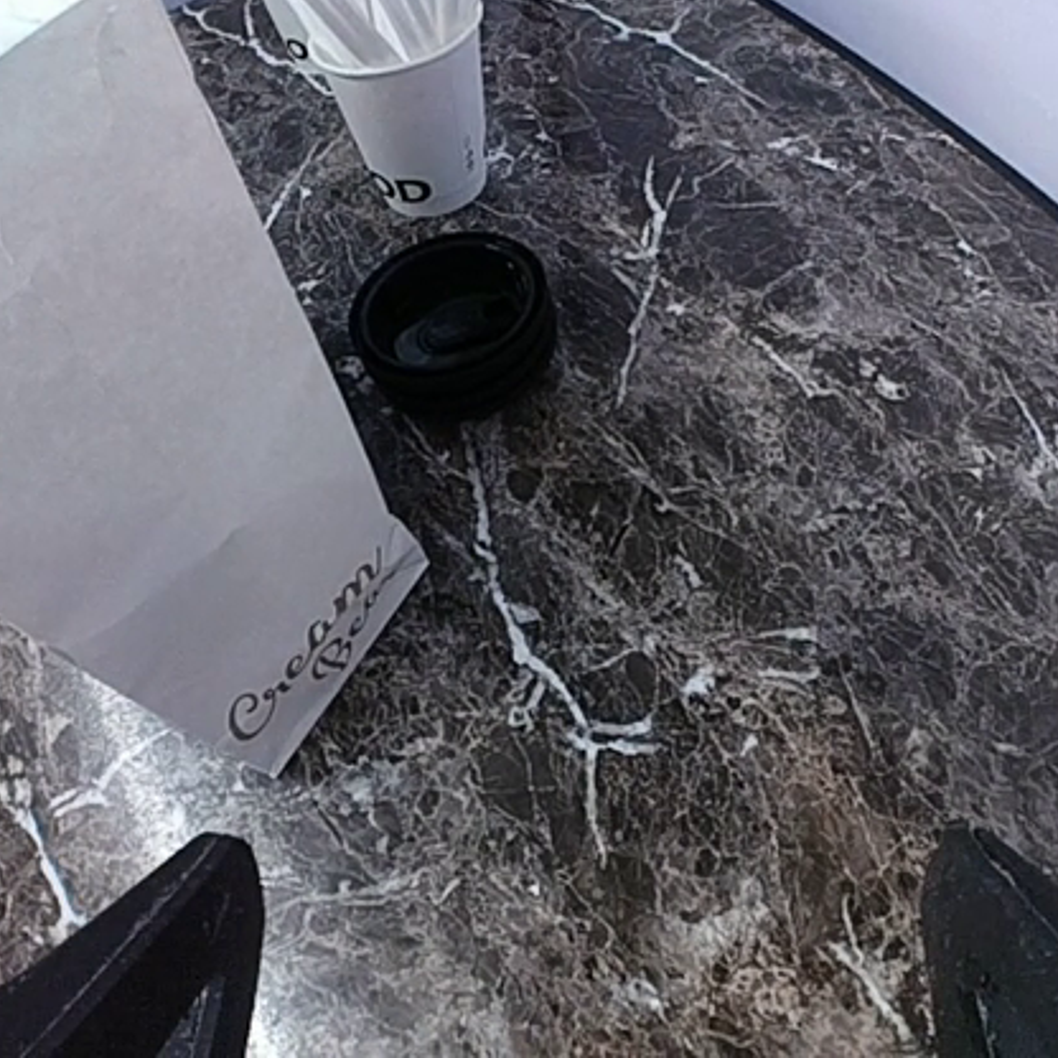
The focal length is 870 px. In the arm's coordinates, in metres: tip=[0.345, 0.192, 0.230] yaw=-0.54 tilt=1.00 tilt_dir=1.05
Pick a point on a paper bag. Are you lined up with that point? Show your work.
Paper bag: at (67, 390)
Spot straight below the gripper: (618, 921)
Gap right in the picture ≈ -0.111 m
Gap up in the picture ≈ 0.092 m
Picture right, in the arm's axes = (cos(yaw), sin(yaw)) = (cos(-0.54), sin(-0.54)) = (0.858, -0.514)
Picture up, in the arm's axes = (-sin(yaw), cos(yaw)) = (0.514, 0.858)
Move = gap right × picture right + gap up × picture up = -0.111 × (0.858, -0.514) + 0.092 × (0.514, 0.858) = (-0.048, 0.136) m
New position = tip + move = (0.345, 0.192) + (-0.048, 0.136) = (0.297, 0.328) m
Length of the move = √((-0.048)² + 0.136²) = 0.144 m
Lined up (within 0.02 m)? 0.144 ≥ 0.02, so no
